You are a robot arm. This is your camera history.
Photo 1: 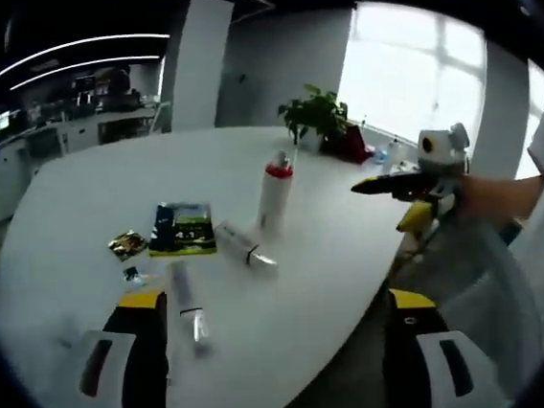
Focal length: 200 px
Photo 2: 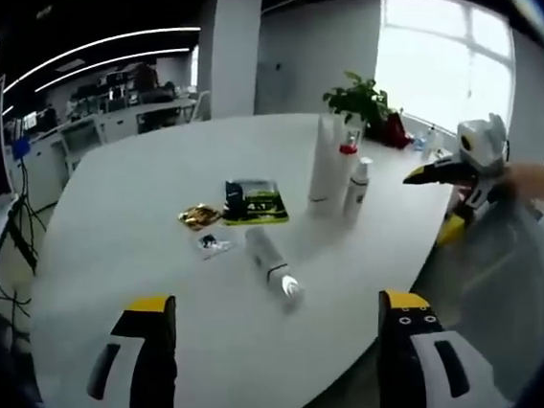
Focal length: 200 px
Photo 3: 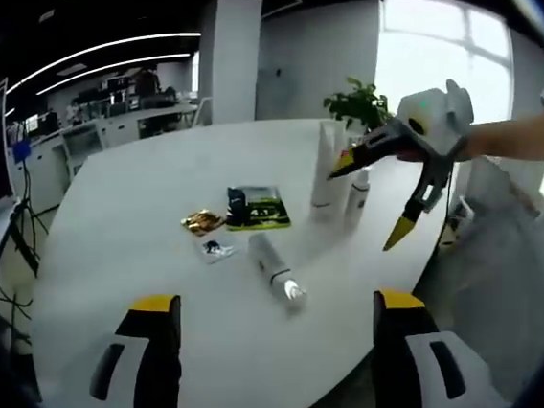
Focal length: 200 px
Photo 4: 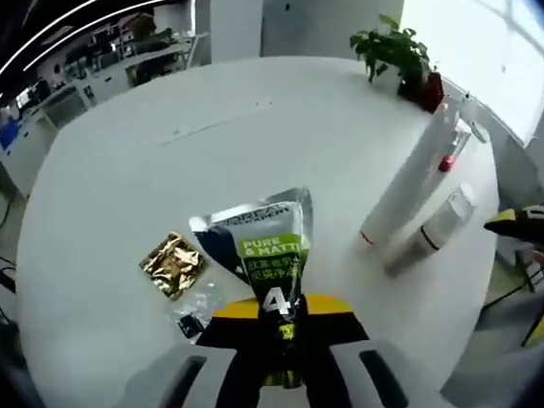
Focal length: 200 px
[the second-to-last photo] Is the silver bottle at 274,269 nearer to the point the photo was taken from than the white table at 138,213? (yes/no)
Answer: Yes
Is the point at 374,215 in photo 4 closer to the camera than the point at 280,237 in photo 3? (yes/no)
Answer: Yes
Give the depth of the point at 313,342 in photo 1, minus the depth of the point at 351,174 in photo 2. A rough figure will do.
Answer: -5 inches
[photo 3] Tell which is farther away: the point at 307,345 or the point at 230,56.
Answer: The point at 230,56
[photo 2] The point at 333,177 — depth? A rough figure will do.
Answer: 14 inches
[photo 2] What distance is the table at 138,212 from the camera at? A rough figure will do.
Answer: 14 inches
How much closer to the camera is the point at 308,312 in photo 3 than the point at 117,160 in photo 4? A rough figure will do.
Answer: 3 inches
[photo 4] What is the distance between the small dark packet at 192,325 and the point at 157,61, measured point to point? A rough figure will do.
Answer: 124 inches
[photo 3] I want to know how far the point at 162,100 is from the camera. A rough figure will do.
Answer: 98 inches
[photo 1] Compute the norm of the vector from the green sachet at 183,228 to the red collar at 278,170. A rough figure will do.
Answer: 8 inches
